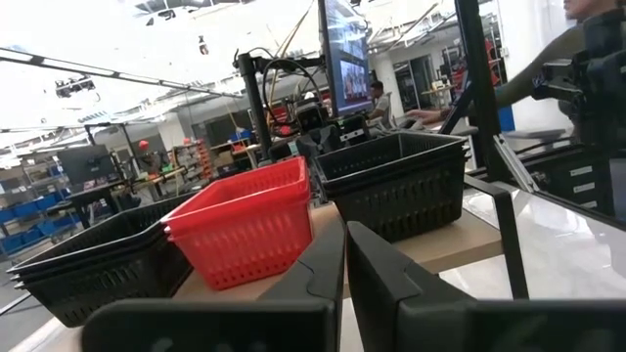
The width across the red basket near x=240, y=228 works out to 4 inches.
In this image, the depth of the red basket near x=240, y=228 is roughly 10 inches.
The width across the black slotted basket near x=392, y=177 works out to 4 inches.
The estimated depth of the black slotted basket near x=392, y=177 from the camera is 10 inches.
